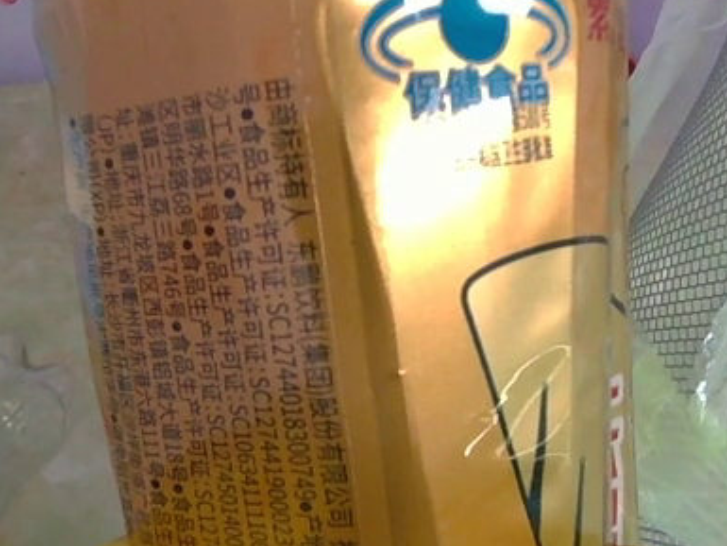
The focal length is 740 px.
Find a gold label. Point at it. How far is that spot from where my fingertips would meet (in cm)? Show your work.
Where the fingertips would meet: at (384, 539), depth ≈ 9.5 cm
Gold label: at (338, 327), depth ≈ 6.1 cm
Forward = object depth - fingertip depth = 6.1 - 9.5 = -3.4 cm
Right of the fingertips ≈ -0.4 cm
Down from the fingertips ≈ -2.8 cm
Total distance = sqrt(forward^2 + right^2 + down^2) = sqrt((-3.4)^2 + (-0.4)^2 + (-2.8)^2) = 4.4 cm
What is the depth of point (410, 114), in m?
0.060
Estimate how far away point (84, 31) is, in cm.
6.4
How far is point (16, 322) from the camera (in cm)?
38.8
